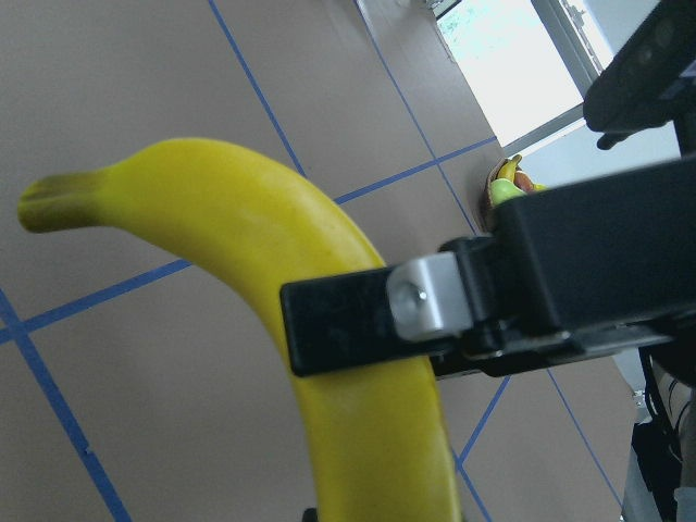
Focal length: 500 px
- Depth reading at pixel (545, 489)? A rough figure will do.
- 842 mm
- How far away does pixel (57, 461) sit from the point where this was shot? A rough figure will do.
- 361 mm
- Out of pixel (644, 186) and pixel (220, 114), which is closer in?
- Pixel (644, 186)
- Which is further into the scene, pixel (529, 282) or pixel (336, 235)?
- Pixel (336, 235)
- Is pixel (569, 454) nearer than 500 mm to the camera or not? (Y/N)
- N
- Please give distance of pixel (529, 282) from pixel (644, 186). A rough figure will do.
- 37 mm
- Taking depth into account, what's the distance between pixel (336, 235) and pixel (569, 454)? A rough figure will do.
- 975 mm
